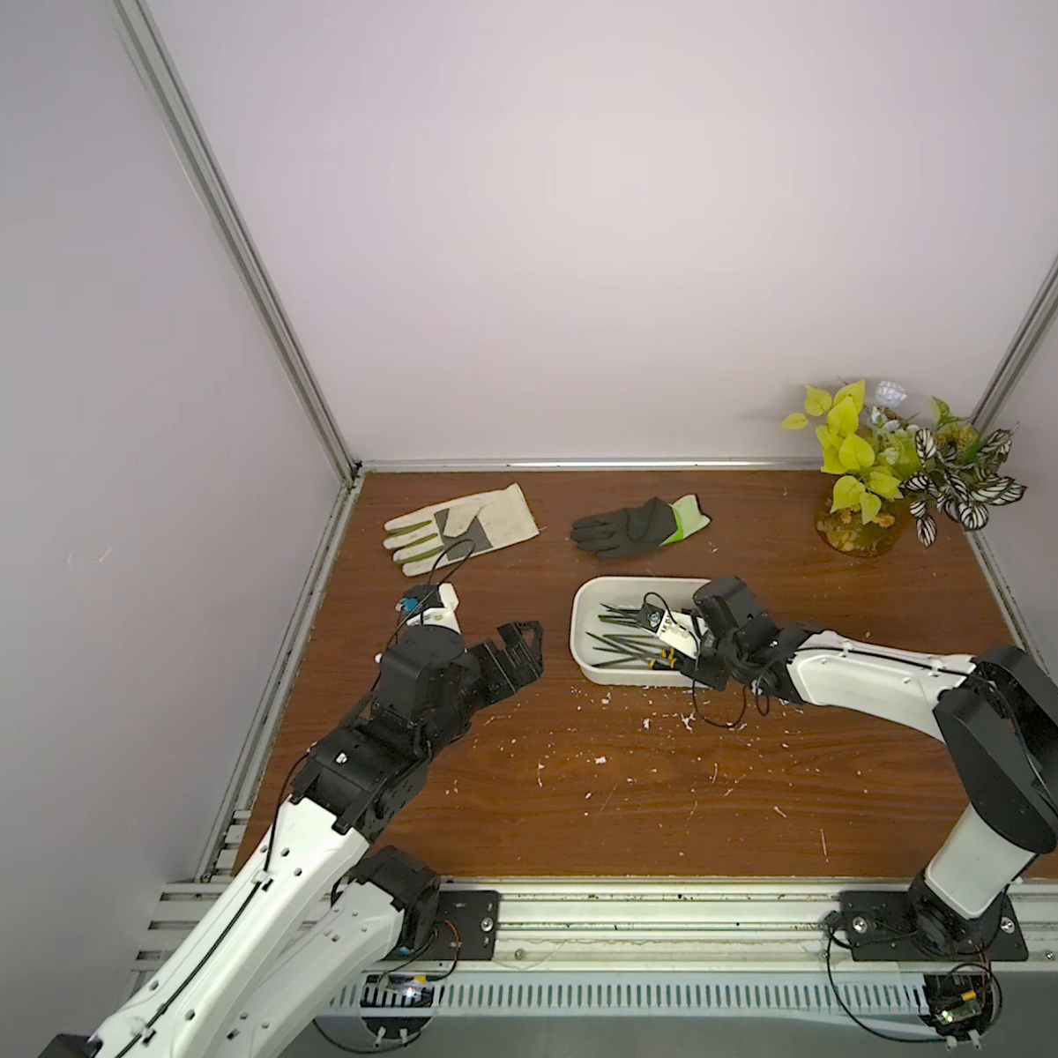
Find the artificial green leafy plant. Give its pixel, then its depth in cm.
(866, 468), 94.5 cm
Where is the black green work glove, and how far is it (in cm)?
(639, 529), 112.7 cm
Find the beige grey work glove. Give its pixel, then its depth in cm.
(423, 540), 112.5 cm
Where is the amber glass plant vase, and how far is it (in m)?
(844, 530), 1.097 m
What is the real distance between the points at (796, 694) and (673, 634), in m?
0.200
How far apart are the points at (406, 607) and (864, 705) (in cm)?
45.3
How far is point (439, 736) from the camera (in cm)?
58.4
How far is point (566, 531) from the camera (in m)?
1.127
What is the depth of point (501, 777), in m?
0.864
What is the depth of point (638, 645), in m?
0.986
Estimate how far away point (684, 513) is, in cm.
115.6
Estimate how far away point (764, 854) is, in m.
0.809
